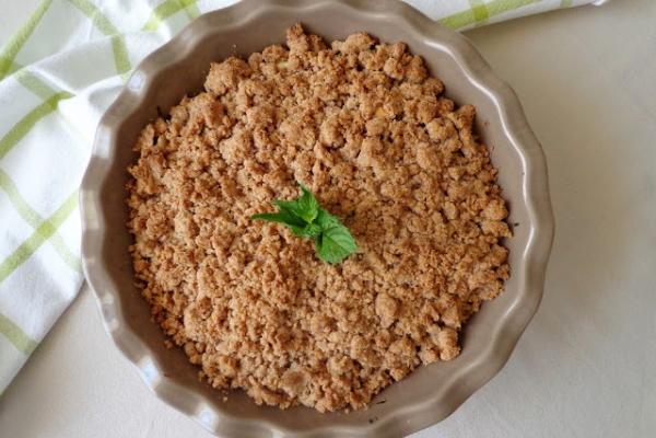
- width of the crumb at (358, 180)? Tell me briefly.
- Best guess: 228 millimetres.
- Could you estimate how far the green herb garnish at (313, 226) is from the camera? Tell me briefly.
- 535 millimetres.
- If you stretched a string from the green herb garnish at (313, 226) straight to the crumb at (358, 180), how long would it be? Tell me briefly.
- Straight line: 47 millimetres.
